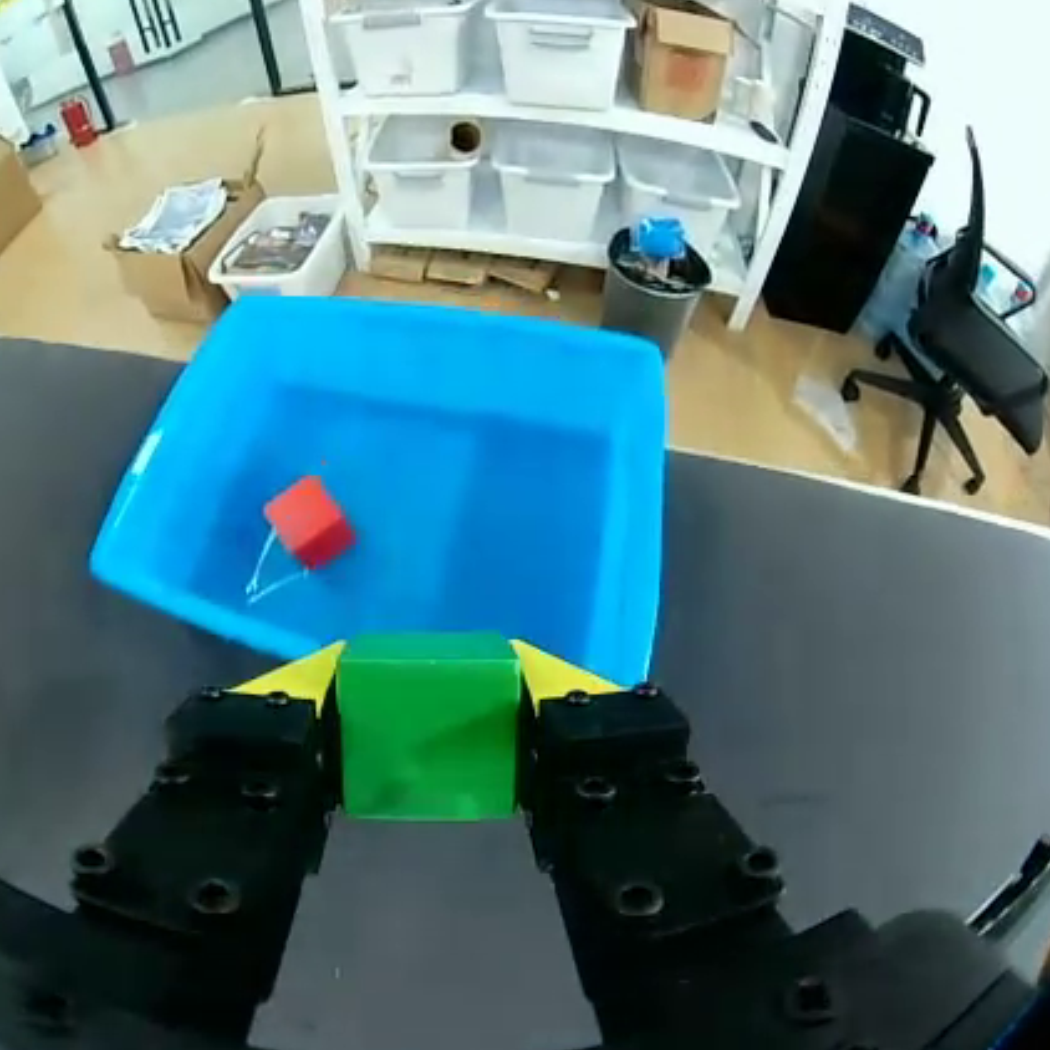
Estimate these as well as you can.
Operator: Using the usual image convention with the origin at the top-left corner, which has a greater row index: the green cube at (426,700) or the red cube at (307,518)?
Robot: the green cube
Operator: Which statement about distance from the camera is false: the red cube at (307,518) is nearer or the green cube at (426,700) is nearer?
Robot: the red cube is nearer
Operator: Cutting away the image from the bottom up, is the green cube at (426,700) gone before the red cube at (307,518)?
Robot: yes
